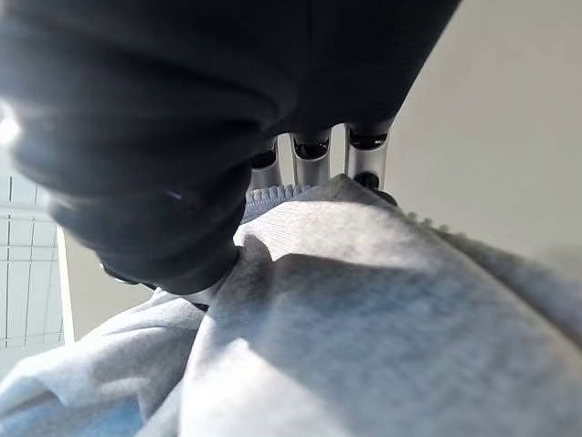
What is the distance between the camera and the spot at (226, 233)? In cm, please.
8.3 cm.

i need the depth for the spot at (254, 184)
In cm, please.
14.3 cm.

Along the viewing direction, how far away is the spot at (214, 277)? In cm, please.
9.3 cm.

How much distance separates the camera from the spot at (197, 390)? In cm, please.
7.5 cm.

